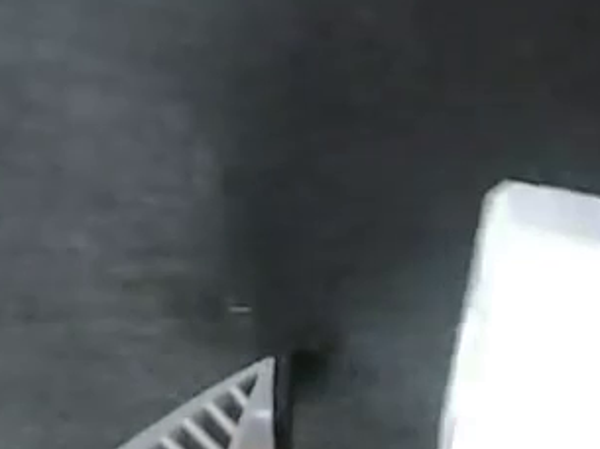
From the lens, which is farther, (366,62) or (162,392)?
(162,392)

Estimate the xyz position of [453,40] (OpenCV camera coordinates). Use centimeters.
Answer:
(1.7, -2.1, 10.1)

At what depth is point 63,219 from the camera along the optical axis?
0.113m

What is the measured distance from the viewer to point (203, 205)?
111 mm

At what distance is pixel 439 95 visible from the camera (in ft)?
0.341

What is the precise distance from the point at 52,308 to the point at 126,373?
0.044 ft

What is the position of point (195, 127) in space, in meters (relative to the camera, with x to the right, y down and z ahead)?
(-0.012, -0.012, 0.107)

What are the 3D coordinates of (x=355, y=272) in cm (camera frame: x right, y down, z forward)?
(0.7, 0.6, 11.4)

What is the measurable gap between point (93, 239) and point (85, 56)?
0.077ft

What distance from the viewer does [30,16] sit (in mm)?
102

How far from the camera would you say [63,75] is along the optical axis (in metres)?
0.105

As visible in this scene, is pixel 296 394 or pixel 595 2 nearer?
pixel 595 2

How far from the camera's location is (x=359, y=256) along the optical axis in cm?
11.3

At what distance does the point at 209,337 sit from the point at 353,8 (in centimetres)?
4.7

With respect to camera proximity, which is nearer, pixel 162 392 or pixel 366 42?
pixel 366 42

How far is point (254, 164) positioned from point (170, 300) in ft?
0.073

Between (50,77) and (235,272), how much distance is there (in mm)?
32

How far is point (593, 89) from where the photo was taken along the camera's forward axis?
0.103 m

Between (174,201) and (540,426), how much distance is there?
0.051 m

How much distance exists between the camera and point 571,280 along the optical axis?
0.283 feet

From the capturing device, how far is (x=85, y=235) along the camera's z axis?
114mm
